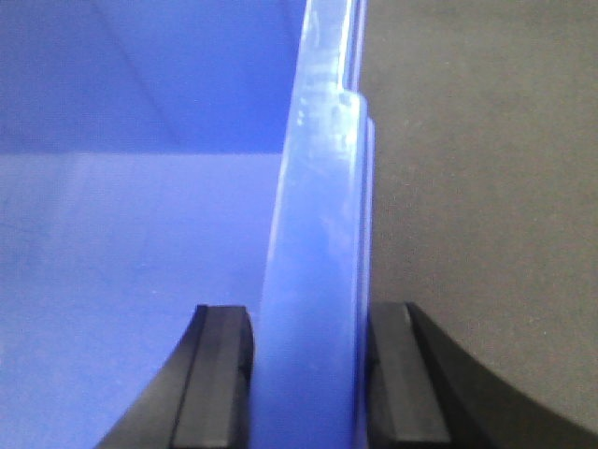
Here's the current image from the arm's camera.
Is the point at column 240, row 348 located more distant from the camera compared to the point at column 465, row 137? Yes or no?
No.
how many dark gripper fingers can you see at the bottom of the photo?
there are two dark gripper fingers.
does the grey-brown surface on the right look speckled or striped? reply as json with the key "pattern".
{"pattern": "speckled"}
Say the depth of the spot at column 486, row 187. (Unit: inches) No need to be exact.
Approximately 20 inches.
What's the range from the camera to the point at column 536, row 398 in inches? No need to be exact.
Approximately 15 inches.
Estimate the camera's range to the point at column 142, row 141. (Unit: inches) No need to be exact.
Approximately 13 inches.
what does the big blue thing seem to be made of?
it seems to be made of plastic.
